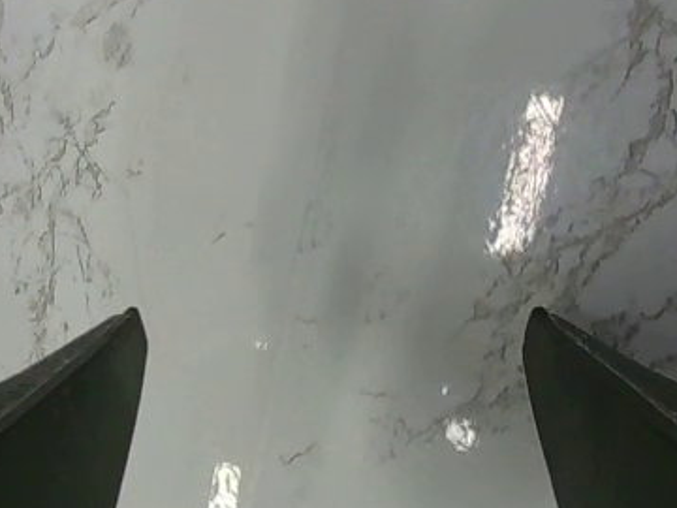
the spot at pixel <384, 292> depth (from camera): 173 millimeters
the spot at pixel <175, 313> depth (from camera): 214 millimeters
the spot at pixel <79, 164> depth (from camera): 231 millimeters
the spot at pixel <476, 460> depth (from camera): 165 millimeters
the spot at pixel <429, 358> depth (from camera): 168 millimeters
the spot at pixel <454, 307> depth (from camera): 164 millimeters
